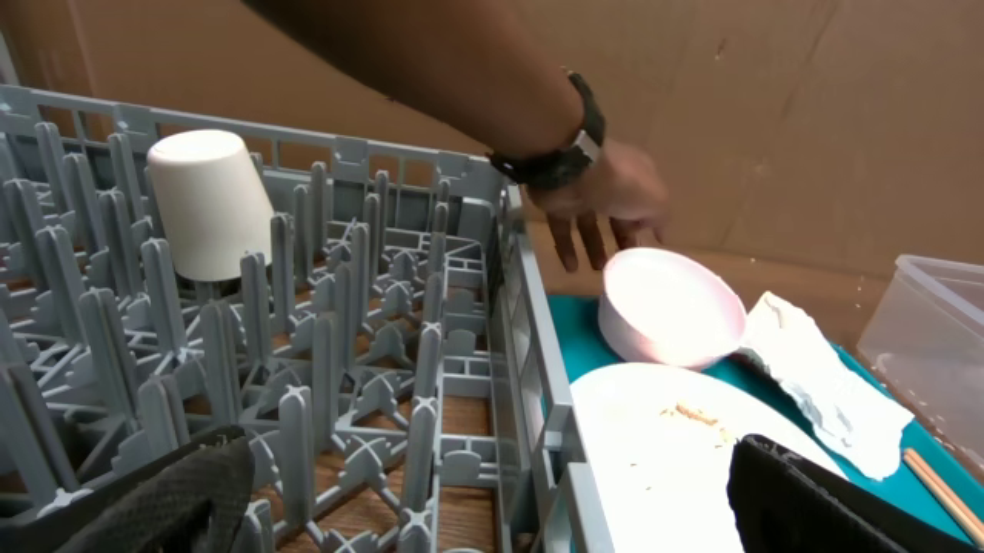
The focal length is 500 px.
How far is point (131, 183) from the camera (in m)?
0.44
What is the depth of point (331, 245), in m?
0.47
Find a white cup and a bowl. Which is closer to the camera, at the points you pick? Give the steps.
White cup: pixel (212, 201), depth: about 31.9 cm
Bowl: pixel (678, 301), depth: about 38.1 cm
Comparison: 31.9 < 38.1
Closer: white cup
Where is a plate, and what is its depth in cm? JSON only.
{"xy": [654, 409], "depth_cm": 33.2}
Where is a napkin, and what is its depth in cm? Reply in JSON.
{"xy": [858, 421], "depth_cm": 35.2}
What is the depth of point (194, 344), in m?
0.32
